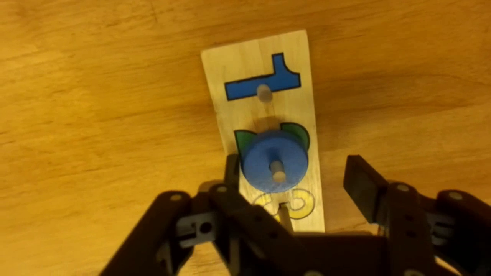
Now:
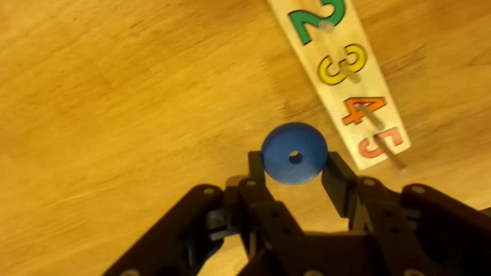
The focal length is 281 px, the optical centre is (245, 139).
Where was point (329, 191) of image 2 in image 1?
on the gripper
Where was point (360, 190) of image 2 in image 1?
on the gripper
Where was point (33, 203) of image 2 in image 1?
out of view
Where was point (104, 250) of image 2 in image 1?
out of view
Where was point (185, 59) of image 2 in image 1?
[54, 187]
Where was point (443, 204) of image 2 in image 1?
on the gripper
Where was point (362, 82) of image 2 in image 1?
hidden
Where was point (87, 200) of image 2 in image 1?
out of view
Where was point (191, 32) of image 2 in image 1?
[66, 160]
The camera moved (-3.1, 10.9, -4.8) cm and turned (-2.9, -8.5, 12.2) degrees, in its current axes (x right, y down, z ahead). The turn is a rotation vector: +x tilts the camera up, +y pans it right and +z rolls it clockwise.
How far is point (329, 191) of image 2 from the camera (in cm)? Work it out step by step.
Match in image 1: it moves with the camera, so can't triangulate
Estimated depth ≈ 16.2 cm
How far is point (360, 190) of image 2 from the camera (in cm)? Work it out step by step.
Match in image 1: it moves with the camera, so can't triangulate
Estimated depth ≈ 12.2 cm
